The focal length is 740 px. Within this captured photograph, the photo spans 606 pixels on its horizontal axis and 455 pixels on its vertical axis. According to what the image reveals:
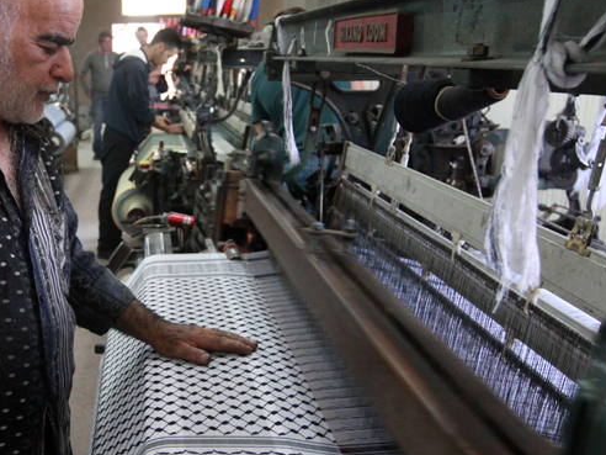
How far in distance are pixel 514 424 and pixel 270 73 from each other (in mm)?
1986

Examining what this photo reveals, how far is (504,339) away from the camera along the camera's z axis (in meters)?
1.70

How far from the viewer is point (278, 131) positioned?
350 cm

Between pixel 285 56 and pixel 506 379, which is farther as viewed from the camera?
pixel 285 56

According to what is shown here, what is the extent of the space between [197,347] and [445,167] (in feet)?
9.36

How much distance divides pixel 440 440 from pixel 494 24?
2.22 ft

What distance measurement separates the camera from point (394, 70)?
2160mm

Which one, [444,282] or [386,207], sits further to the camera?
[386,207]

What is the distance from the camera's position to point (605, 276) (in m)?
1.45

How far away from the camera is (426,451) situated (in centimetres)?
113

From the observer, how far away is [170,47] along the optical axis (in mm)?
6363

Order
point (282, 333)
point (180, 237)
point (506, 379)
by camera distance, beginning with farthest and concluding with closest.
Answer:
1. point (180, 237)
2. point (282, 333)
3. point (506, 379)

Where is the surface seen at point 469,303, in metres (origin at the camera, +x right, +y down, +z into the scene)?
(0.37, 0.18, 1.87)

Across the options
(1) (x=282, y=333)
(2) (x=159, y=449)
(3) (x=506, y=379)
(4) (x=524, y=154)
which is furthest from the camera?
(1) (x=282, y=333)

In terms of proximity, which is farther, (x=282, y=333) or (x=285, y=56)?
(x=285, y=56)

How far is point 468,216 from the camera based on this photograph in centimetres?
174

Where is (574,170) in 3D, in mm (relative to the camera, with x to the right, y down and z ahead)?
(1190, -253, 3743)

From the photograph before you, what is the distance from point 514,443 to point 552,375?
1.70ft

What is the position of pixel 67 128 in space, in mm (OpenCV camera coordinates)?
(-3159, -1330, 9490)

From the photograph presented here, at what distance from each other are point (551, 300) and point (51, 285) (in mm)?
1036

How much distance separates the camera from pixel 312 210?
3.05 metres

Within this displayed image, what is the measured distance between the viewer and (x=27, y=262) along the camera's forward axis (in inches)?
55.1

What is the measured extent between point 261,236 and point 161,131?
155 inches
